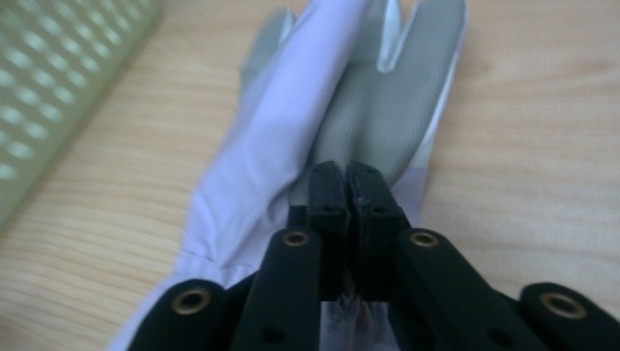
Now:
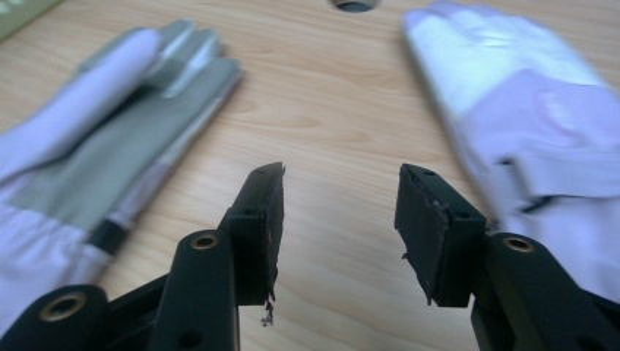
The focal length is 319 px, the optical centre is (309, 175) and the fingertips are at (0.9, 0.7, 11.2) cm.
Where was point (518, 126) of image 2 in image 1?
out of view
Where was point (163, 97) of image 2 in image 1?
[380, 70]
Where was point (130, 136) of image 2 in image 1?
[372, 124]
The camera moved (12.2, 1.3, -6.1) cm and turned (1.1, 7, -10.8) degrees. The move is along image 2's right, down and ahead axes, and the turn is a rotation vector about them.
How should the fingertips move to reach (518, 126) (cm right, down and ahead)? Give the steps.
Same point in image 1: out of view, so can't triangulate
Depth by eye ~ 17.5 cm
Right of the camera = (x - centre x) * depth / focal length = (518 - 309) * 17.5 / 319 = 11.5 cm
Down from the camera = (y - centre y) * depth / focal length = (126 - 175) * 17.5 / 319 = -2.7 cm
Offset = (right, down, depth) - fingertips = (11.5, -2.7, 17.5) - (0.9, 0.7, 11.2) = (10.6, -3.4, 6.3) cm
Between the fingers? no
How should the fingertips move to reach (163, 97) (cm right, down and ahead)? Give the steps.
Same point in image 1: (380, 70)
Lens distortion: small
Without the rotation = (380, 70) rotated by (-1.1, -7, 10.8) degrees = (357, 90)
Disparity in x = 357 - 163 = 194 px
Pixels from centre = 357 - 309 = 48 px
Depth = (focal length * move right - pixels from centre * move ahead) / disparity = (319 * 12.2 - 48 * (-6.1)) / 194 = (3891.8 - (-292.8)) / 194 = 4184.6 / 194 = 21.6 cm
Right of the camera = (x - centre x) * depth / focal length = (163 - 309) * 21.6 / 319 = -9.9 cm
Down from the camera = (y - centre y) * depth / focal length = (97 - 175) * 21.6 / 319 = -5.3 cm
Offset = (right, down, depth) - fingertips = (-9.9, -5.3, 21.6) - (0.9, 0.7, 11.2) = (-10.8, -6.0, 10.4) cm
Between the fingers? no
